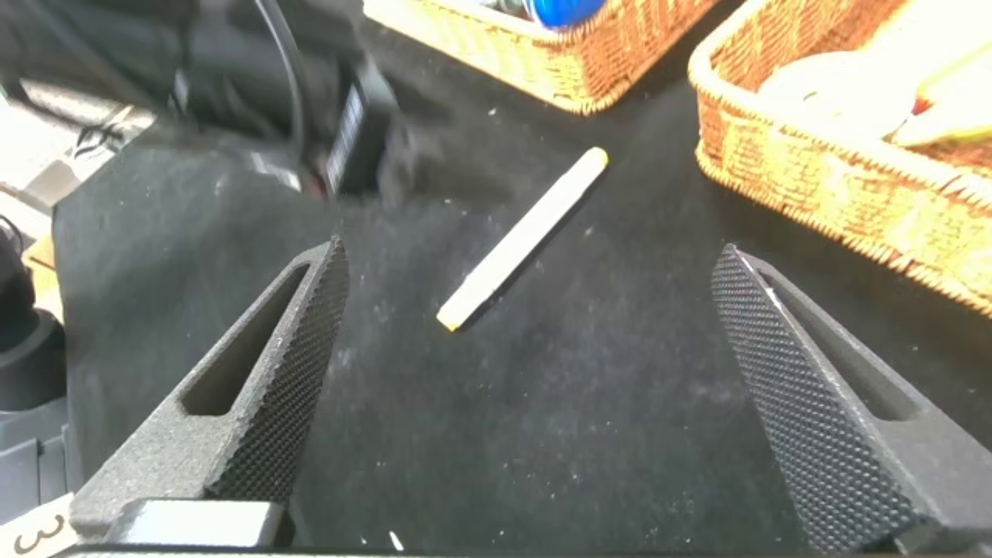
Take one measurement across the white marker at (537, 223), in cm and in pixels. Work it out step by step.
Physical size ≈ 15.5 cm
Edges: (443, 324), (604, 152)
Size in the image = √((604 - 443)² + (324 - 152)²) = 236 px
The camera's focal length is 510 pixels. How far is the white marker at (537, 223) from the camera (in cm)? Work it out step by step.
Distance from the camera = focal length · physical size / size in the image = 510 · 15.5 / 236 = 33.5 cm
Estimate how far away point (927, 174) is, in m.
0.186
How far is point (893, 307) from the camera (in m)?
0.227
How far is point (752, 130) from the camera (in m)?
0.247
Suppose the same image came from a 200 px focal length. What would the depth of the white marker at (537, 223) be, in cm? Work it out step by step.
Distance from the camera = focal length · physical size / size in the image = 200 · 15.5 / 236 = 13.1 cm
